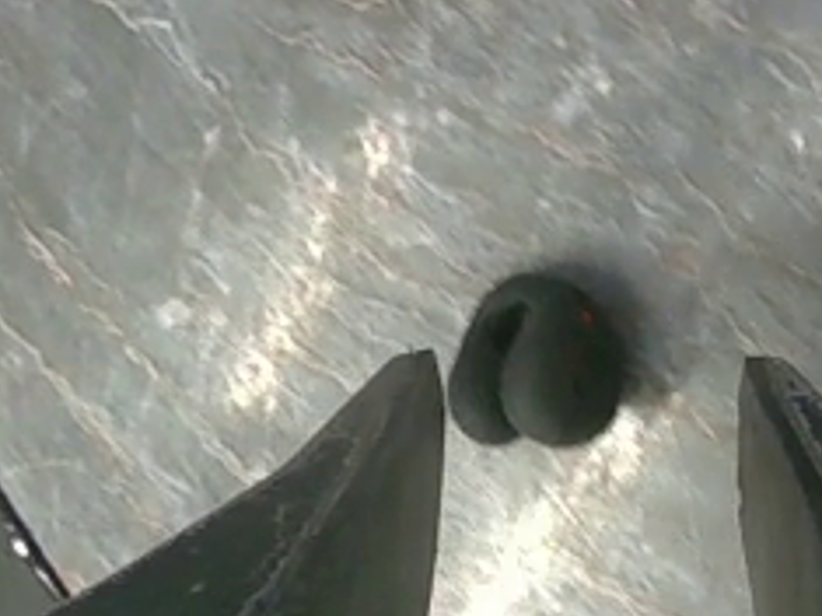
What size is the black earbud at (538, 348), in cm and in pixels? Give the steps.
True size ~ 2.2 cm
Edge pixels: (538, 271), (538, 442)
Apparent size = 442 - 271 = 171 px
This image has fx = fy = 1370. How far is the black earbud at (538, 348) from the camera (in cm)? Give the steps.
Depth = focal length * true size / apparent size = 1370 * 2.2 / 171 = 17.6 cm
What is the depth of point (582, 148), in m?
0.172
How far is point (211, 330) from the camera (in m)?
0.230
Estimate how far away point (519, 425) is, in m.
0.173
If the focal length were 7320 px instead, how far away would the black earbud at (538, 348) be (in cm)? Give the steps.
Depth = focal length * true size / apparent size = 7320 * 2.2 / 171 = 94.2 cm
